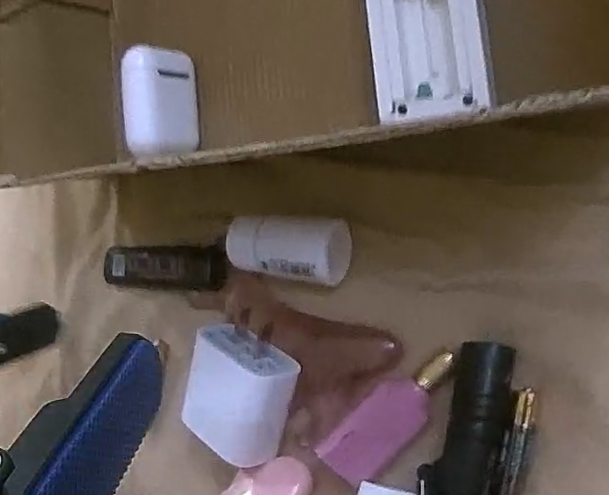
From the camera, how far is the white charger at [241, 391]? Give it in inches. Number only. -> 8.2
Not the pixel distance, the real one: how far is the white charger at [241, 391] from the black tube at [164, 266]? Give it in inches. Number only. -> 3.3
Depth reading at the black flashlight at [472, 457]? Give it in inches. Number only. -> 7.1
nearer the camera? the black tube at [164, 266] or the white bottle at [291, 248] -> white bottle
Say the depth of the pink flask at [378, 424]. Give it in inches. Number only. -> 8.0
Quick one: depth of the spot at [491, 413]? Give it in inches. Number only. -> 7.2
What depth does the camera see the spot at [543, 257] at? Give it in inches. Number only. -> 7.6
